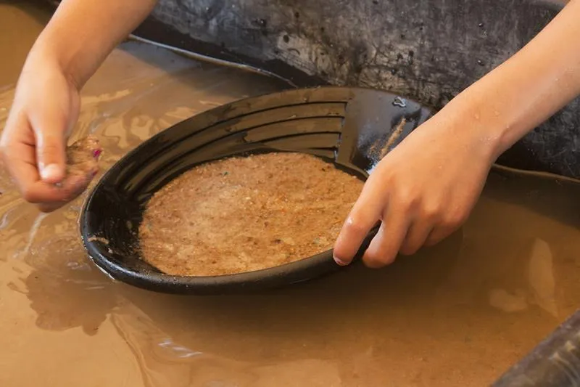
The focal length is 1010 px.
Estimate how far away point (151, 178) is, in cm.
73.4
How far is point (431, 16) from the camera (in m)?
0.77
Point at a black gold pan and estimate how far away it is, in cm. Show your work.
Pixel: (239, 133)
Endpoints: (83, 241), (413, 102)
Apparent size = sqrt((413 - 83)^2 + (241 - 102)^2) = 358 px
Real size ≈ 26.5 cm
Depth = focal length * real size / apparent size = 1010 * 26.5 / 358 = 74.8 cm
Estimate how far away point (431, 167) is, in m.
0.56
